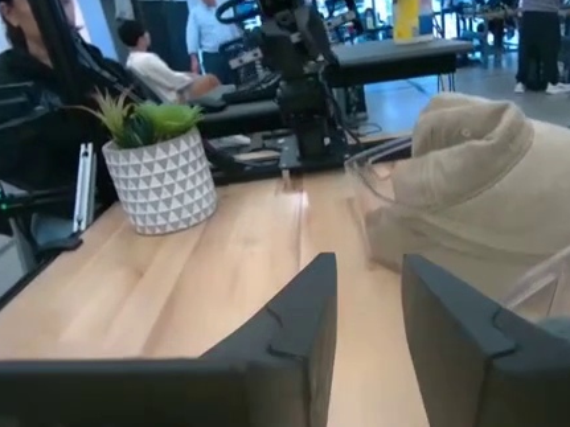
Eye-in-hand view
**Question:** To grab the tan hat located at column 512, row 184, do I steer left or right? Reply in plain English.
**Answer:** The tan hat located at column 512, row 184 is positioned to the gripper's right.

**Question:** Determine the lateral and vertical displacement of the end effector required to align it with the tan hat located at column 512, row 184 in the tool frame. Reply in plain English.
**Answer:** The alignment correction needed for the tan hat located at column 512, row 184 in the tool frame is 131 millimetres right and 54 millimetres down.

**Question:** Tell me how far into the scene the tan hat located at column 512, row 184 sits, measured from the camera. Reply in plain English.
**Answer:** Along the camera's viewing axis, the tan hat located at column 512, row 184 is 340 millimetres out.

